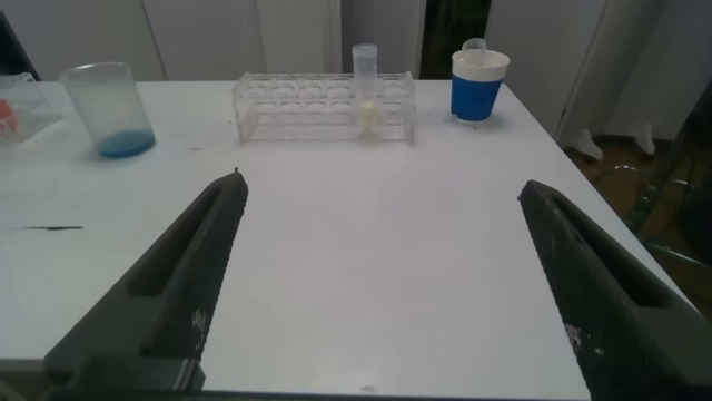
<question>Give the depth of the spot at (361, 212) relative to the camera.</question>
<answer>38 centimetres</answer>
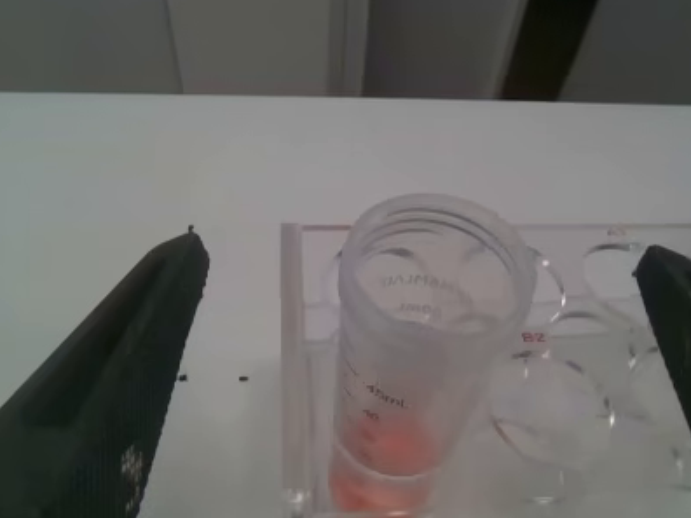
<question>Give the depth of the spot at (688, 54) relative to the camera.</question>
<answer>126 centimetres</answer>
